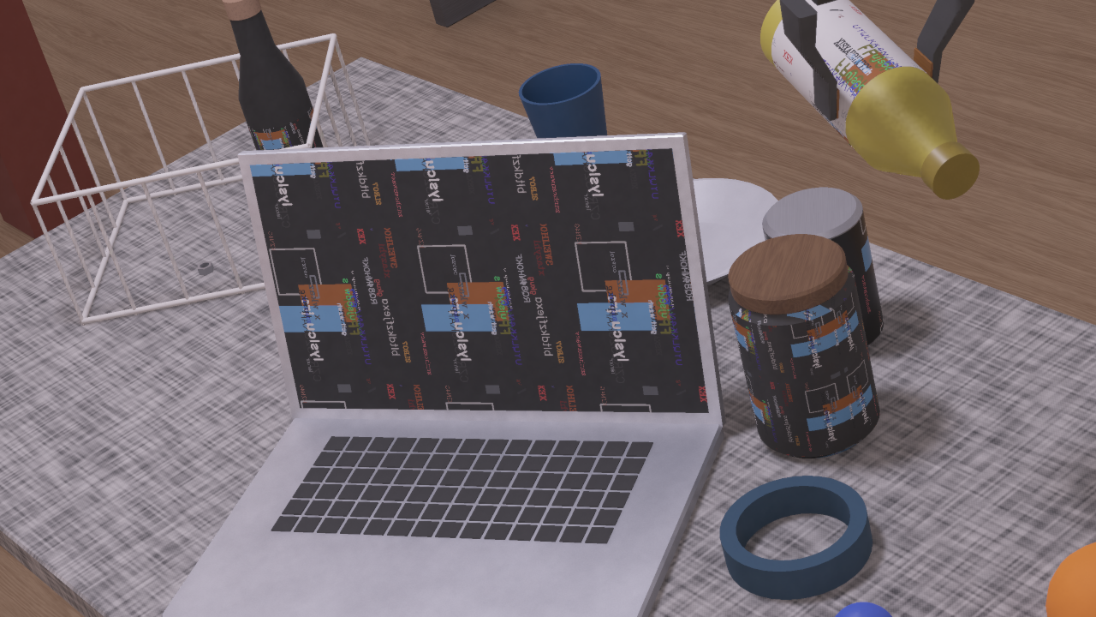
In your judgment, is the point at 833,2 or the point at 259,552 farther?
the point at 259,552

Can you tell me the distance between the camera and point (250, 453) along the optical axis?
1691mm

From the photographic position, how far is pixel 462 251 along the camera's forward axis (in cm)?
158.3

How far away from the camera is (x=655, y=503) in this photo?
1.498m

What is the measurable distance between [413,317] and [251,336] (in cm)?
26.9

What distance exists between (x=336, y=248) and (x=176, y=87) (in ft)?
8.420

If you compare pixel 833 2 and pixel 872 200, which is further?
pixel 872 200

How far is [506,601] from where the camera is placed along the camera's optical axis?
1.447 m

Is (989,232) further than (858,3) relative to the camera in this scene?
No

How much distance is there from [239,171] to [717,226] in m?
0.541

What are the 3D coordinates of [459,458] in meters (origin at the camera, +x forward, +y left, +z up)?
(1.596, 0.065, -0.111)

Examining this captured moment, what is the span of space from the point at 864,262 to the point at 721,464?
18.5cm

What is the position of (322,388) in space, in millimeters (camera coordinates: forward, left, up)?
(1675, 174, -62)

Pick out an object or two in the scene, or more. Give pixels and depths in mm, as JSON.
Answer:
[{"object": "laptop", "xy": [474, 381], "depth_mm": 1621}, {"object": "nut", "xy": [205, 268], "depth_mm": 1947}]

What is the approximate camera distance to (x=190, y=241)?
201.3 centimetres

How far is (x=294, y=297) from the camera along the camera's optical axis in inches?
65.10

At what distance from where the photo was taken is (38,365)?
6.187 feet

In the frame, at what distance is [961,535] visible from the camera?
1.413m
